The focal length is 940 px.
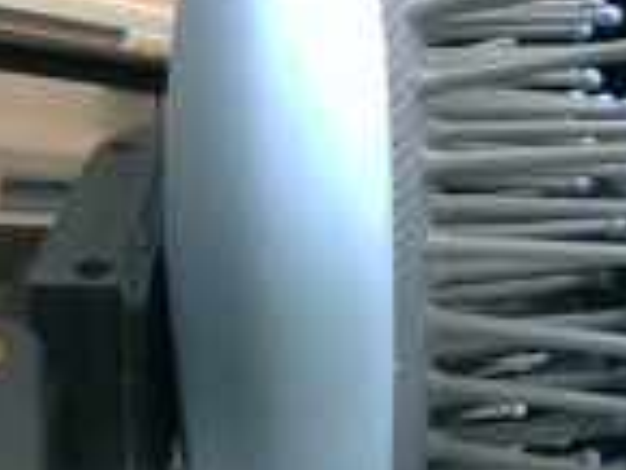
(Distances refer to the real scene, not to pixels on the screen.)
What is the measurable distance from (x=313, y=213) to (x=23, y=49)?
3.300 ft

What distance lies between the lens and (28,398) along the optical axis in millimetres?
67

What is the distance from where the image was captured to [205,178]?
0.247ft

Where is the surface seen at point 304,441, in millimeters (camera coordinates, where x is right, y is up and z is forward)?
(-1, -15, 73)

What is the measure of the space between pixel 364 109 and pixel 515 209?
0.076ft

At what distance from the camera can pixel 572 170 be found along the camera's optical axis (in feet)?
0.290

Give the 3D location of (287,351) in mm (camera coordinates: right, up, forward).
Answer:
(-2, -9, 72)

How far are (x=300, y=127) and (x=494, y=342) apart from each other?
2.8 cm

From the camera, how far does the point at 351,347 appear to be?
0.072m

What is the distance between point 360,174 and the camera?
0.071m

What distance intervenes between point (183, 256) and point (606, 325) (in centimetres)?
3.8

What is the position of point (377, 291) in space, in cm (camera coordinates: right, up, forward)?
(0.5, -0.4, 7.2)

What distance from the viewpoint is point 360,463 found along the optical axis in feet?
0.239

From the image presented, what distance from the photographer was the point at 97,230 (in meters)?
0.087

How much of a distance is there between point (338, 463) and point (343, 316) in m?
0.011

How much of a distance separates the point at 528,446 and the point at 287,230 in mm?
31

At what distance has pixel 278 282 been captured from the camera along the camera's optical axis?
0.235ft

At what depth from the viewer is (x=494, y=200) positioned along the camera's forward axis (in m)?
0.088
